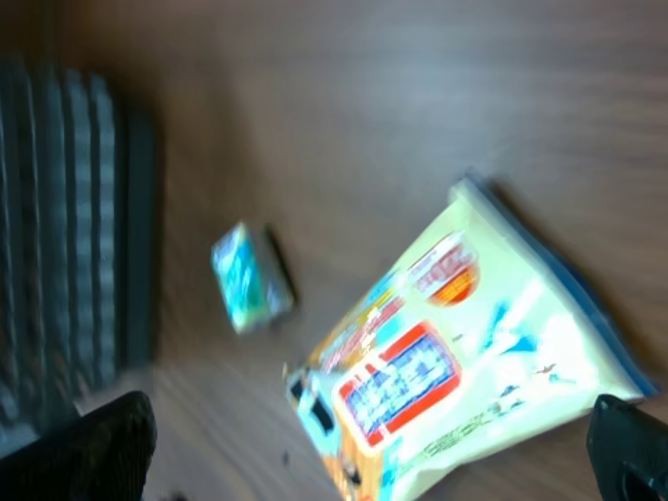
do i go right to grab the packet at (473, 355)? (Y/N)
Y
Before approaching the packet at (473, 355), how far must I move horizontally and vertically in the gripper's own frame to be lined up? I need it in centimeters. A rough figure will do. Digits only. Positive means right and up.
5, -8
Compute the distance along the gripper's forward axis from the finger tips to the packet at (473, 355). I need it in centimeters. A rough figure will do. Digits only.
13
